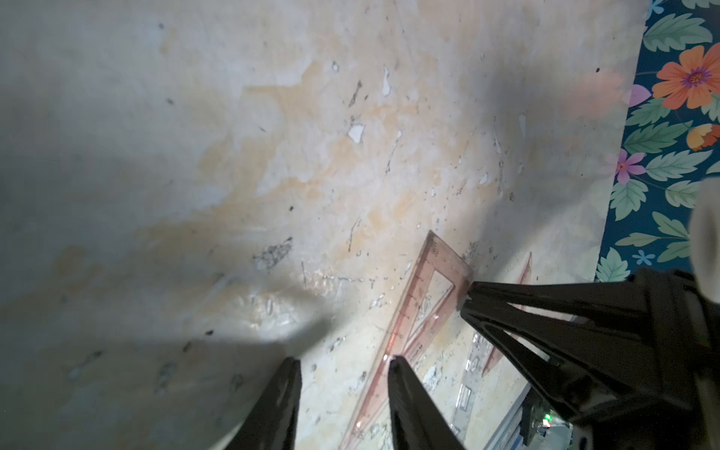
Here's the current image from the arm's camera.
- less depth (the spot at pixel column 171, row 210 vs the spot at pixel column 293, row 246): the spot at pixel column 171, row 210
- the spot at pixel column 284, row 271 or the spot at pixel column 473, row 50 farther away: the spot at pixel column 473, row 50
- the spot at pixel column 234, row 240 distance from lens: 0.078 metres
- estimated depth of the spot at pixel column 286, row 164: 0.084 metres
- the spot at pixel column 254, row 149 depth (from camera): 0.077 metres
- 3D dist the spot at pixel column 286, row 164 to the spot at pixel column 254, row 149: 0.011 metres
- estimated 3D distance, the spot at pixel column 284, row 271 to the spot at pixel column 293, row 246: 0.009 metres
